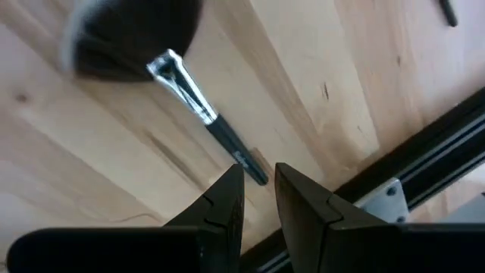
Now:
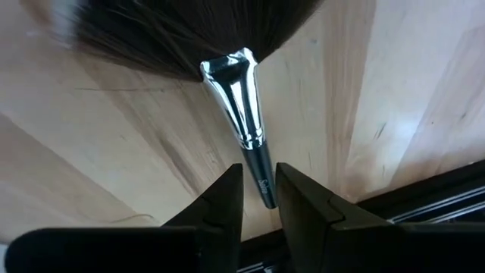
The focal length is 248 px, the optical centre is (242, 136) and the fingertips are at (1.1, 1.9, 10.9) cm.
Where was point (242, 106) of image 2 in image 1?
[187, 89]
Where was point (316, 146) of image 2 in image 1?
[276, 118]
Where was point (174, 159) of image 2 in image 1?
[166, 153]
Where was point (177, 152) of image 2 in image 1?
[166, 145]
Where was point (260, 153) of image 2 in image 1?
[221, 127]
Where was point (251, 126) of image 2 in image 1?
[199, 103]
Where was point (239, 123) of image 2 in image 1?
[191, 104]
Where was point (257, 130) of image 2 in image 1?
[205, 105]
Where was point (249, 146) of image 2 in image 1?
[207, 121]
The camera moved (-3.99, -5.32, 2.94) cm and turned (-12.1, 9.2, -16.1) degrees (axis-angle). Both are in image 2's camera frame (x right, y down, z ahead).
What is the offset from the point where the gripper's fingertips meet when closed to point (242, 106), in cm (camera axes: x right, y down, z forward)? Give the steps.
Same point in image 1: (187, 89)
Lens distortion: small
Corrected for the turn = (187, 89) rotated by (12.1, -9.2, 16.1) degrees = (163, 7)
Shift in y = 7 - 106 = -99 px
Pixels from centre = 7 - 136 = -129 px
Depth = (focal length × move down - pixels from centre × move ahead) / shift = (248 × (-5.32) - (-129) × 2.94) / (-99) = (-1319.36 - (-379.26)) / (-99) = -940.1 / (-99) = 9.5 cm
Right of the camera = (x - centre x) × depth / focal length = (242 - 242) × 9.5 / 248 = 0.0 cm
Down from the camera = (y - centre y) × depth / focal length = (106 - 136) × 9.5 / 248 = -1.1 cm
Offset = (right, down, depth) - fingertips = (0.0, -1.1, 9.5) - (1.1, 1.9, 10.9) = (-1.1, -3.0, -1.4) cm
Would closing now pinch that exact spot? no
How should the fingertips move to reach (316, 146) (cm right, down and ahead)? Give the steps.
Same point in image 1: (276, 118)
Lens distortion: small
Corrected for the turn = (276, 118) rotated by (12.1, -9.2, 16.1) degrees = (248, 70)
Shift in y = 70 - 146 = -76 px
Pixels from centre = 70 - 136 = -66 px
Depth = (focal length × move down - pixels from centre × move ahead) / shift = (248 × (-5.32) - (-66) × 2.94) / (-76) = (-1319.36 - (-194.04)) / (-76) = -1125.32 / (-76) = 14.8 cm
Right of the camera = (x - centre x) × depth / focal length = (316 - 242) × 14.8 / 248 = 4.4 cm
Down from the camera = (y - centre y) × depth / focal length = (146 - 136) × 14.8 / 248 = 0.6 cm
Offset = (right, down, depth) - fingertips = (4.4, 0.6, 14.8) - (1.1, 1.9, 10.9) = (3.3, -1.3, 3.9) cm
Would closing now pinch that exact spot? no
